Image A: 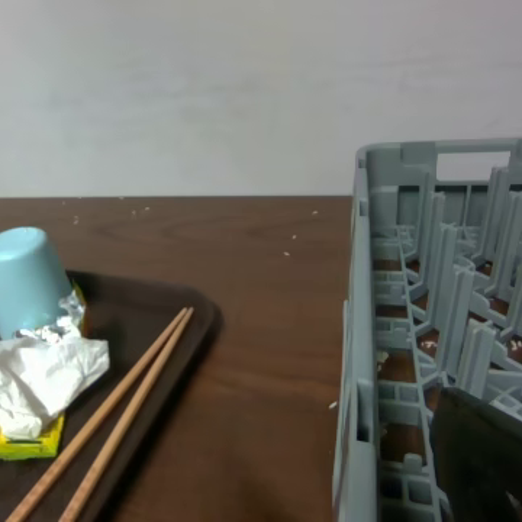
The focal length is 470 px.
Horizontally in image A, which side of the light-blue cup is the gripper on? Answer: Right.
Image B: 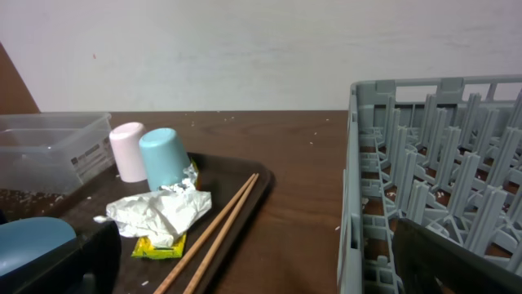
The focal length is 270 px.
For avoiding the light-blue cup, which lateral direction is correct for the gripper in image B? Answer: Right.
